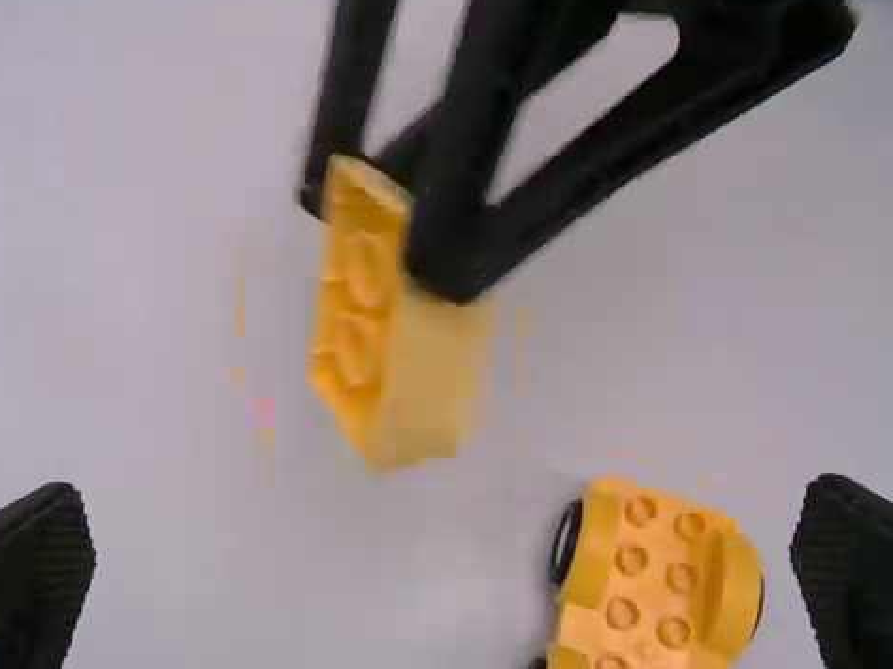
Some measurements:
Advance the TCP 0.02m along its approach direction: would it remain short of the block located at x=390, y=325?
yes
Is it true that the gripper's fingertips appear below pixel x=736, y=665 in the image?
no
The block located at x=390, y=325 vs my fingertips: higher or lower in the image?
higher
